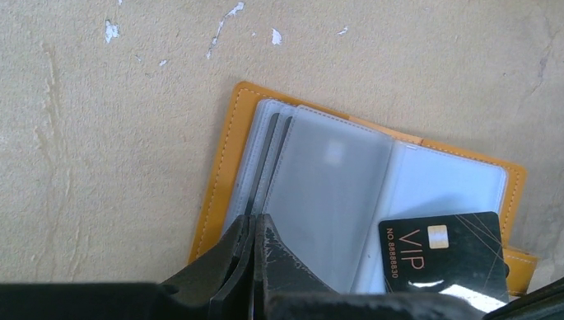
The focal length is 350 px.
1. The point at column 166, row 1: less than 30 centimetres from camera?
Yes
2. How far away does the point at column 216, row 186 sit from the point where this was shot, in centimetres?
The z-distance from the camera to the point at column 216, row 186 is 15.5 centimetres.
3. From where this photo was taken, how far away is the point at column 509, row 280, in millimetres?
The point at column 509, row 280 lies at roughly 175 millimetres from the camera.
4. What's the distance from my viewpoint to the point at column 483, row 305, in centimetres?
The point at column 483, row 305 is at a depth of 16.6 centimetres.
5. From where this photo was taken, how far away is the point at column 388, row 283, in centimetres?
Looking through the camera, the point at column 388, row 283 is about 16.9 centimetres away.
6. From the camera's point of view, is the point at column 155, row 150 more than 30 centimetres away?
No
